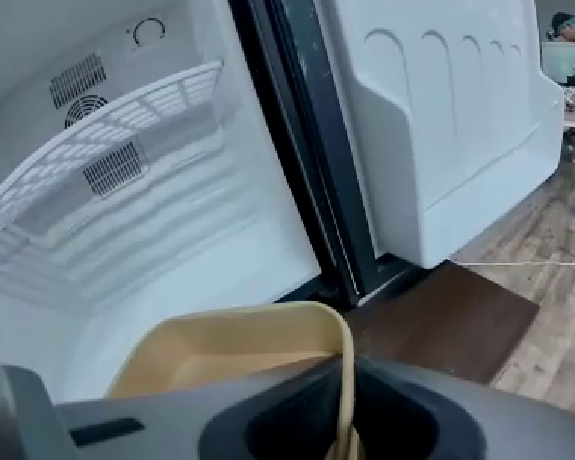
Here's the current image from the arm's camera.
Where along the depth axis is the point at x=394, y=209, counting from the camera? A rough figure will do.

Approximately 15cm.

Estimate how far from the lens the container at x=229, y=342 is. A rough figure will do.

Approximately 15cm.

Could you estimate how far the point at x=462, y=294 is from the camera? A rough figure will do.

Approximately 19cm.

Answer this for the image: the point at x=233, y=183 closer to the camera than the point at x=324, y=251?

No.

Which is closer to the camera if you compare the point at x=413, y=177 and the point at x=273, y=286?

The point at x=413, y=177.

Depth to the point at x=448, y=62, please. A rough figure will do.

Approximately 16cm.

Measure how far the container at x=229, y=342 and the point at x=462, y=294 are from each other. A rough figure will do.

Approximately 23cm.

